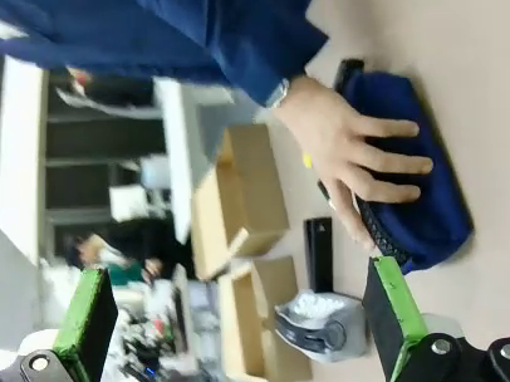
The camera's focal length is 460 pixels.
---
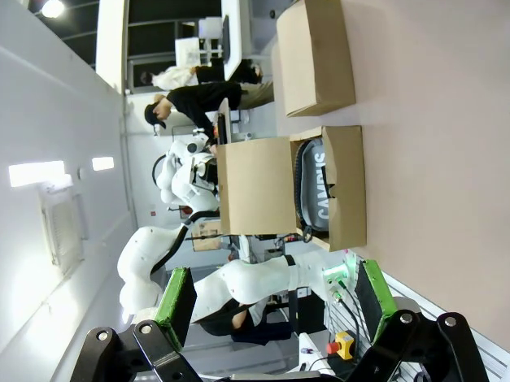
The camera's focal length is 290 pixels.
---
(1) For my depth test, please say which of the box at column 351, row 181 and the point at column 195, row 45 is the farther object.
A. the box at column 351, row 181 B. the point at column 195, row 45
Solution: B
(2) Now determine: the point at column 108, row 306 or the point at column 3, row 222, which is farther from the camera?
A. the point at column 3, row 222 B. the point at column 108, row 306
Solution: B
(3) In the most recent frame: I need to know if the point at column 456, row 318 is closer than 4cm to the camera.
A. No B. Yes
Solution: A
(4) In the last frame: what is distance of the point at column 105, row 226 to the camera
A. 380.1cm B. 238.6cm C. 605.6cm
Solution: A
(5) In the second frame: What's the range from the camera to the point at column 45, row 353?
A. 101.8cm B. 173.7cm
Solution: B
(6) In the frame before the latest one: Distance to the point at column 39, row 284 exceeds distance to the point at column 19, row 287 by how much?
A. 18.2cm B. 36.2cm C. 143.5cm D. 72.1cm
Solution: D
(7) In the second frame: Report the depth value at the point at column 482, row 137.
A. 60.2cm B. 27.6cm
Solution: B
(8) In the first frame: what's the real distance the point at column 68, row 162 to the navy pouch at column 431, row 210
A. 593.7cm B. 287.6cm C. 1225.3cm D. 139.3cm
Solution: A
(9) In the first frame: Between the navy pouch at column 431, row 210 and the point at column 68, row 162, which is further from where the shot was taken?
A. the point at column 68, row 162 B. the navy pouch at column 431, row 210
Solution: A
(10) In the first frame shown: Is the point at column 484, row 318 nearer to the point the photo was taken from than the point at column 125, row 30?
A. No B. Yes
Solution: B
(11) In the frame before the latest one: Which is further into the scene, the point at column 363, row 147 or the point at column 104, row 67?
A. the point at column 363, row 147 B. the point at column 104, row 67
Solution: B
